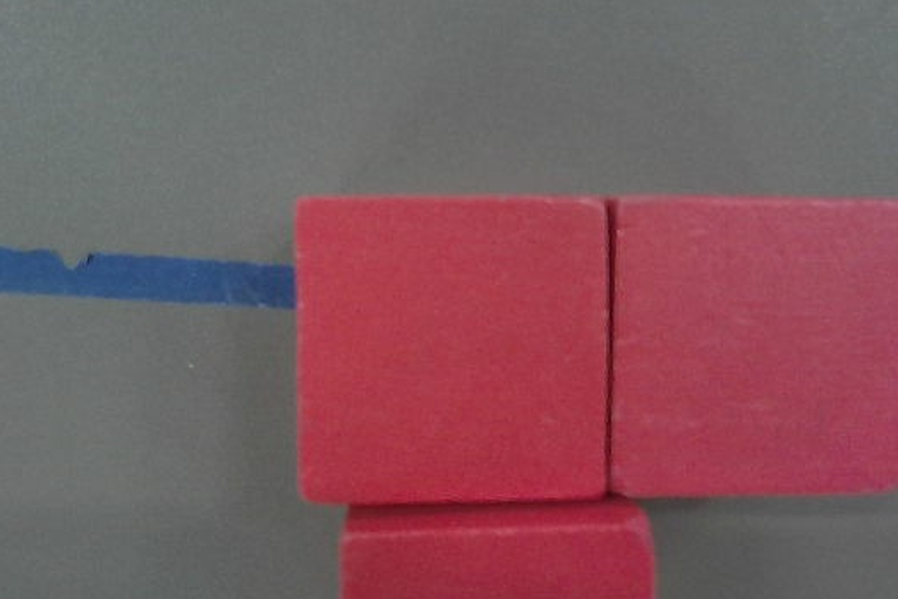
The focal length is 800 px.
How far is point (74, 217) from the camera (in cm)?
17.4
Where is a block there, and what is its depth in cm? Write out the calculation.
Pixel: (764, 313)
Opposite edges: (762, 492), (765, 199)
Apparent size = sqrt((765 - 762)**2 + (492 - 199)**2) = 293 px
Physical size ~ 4.9 cm
Distance = focal length * physical size / apparent size = 800 * 4.9 / 293 = 13.4 cm
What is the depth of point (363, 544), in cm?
12.8
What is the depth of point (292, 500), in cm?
17.9
